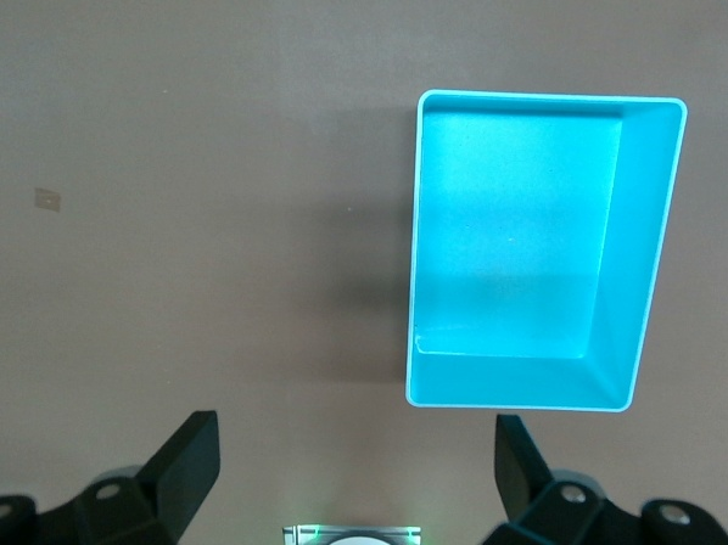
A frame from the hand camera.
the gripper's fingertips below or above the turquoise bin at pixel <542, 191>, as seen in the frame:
below
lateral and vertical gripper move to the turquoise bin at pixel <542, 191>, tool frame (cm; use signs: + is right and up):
[+18.5, +8.8]
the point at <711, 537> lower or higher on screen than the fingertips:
lower
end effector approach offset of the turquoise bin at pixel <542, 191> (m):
0.384
